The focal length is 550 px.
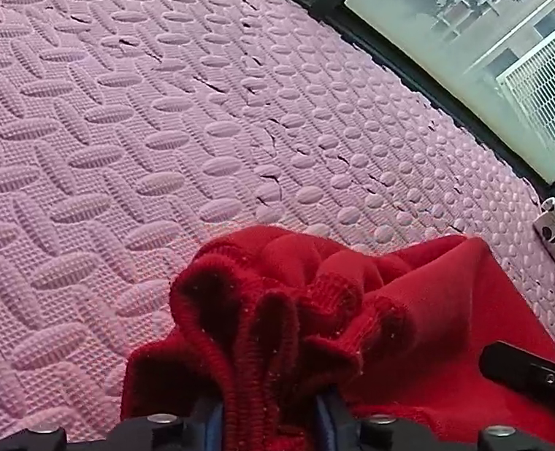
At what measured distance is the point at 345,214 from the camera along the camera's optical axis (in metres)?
0.40

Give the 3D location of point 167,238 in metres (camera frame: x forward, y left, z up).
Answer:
(0.269, 0.055, -0.006)

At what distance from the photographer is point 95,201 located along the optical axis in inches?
9.95

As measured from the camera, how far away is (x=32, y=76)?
27.5 cm

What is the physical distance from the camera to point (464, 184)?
63.7cm

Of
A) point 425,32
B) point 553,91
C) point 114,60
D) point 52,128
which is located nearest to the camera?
point 52,128

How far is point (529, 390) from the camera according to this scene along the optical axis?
0.738 feet

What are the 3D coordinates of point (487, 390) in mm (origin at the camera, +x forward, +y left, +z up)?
(219, -93, -71)

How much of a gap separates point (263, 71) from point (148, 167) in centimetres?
20.5

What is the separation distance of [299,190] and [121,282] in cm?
17.4

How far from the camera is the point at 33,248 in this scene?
21.4 centimetres

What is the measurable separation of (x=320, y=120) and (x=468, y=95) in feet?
1.53

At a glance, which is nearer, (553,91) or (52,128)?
(52,128)

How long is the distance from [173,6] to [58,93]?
0.18m

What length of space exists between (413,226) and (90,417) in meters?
0.34

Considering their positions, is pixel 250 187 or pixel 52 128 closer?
pixel 52 128

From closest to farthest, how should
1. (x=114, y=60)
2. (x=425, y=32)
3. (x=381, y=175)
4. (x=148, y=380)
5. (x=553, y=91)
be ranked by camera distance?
1. (x=148, y=380)
2. (x=114, y=60)
3. (x=381, y=175)
4. (x=425, y=32)
5. (x=553, y=91)

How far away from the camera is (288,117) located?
17.10 inches

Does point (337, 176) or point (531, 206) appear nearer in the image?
point (337, 176)

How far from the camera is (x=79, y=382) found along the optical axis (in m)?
0.19

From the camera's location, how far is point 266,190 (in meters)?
0.35

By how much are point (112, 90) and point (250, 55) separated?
0.18 metres

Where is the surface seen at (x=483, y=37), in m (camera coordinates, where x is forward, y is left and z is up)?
(0.750, -0.311, 0.290)
